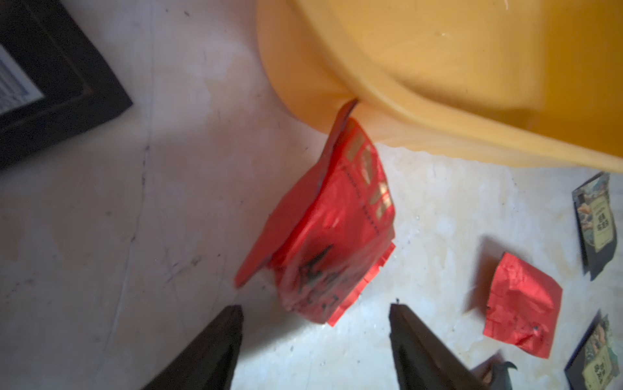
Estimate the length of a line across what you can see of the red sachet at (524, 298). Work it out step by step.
True size ≈ 5.4 cm
Opposite edges: (515, 344), (532, 266)
Size in the image = √((532 − 515)² + (344 − 266)²) = 80 px
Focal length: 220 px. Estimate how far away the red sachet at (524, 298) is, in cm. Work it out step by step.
Depth = focal length × true size / size in the image = 220 × 5.4 / 80 = 14.8 cm
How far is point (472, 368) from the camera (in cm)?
16.3
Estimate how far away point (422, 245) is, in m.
0.14
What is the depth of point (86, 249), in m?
0.08
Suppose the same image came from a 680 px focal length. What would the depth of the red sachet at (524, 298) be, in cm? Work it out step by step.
Depth = focal length × true size / size in the image = 680 × 5.4 / 80 = 45.9 cm
